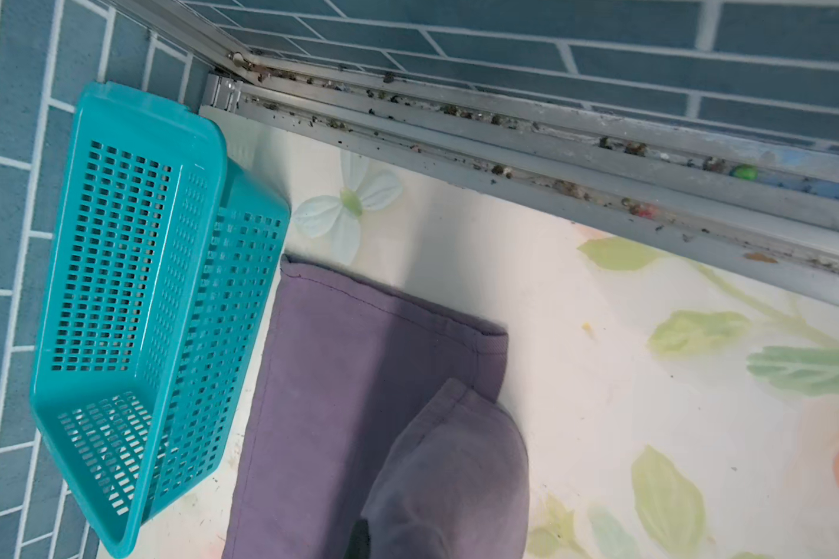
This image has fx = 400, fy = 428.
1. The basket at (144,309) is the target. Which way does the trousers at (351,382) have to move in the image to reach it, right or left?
left
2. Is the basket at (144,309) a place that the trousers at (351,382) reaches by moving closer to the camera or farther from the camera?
farther
